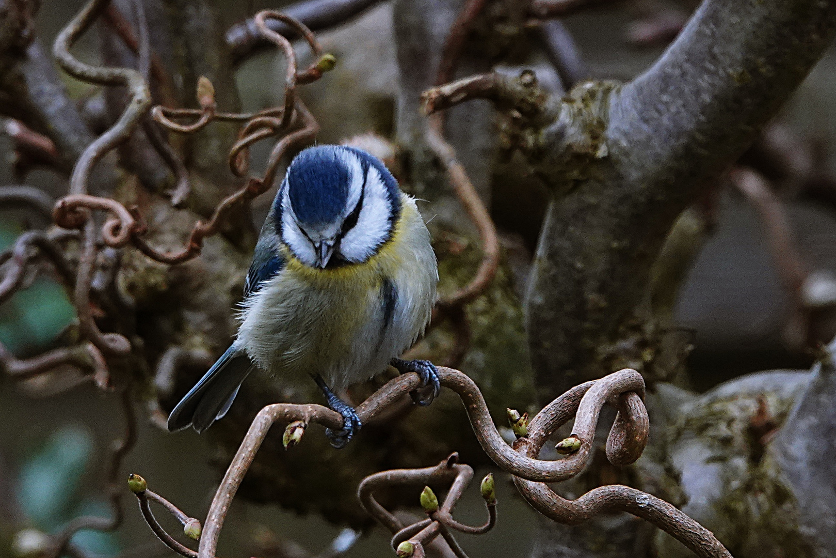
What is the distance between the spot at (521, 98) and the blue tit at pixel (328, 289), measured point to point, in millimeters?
66 mm
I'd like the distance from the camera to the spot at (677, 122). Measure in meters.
0.33 m
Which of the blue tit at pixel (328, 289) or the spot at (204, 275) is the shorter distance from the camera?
The blue tit at pixel (328, 289)
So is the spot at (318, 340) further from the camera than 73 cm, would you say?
No
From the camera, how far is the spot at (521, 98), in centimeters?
32 cm
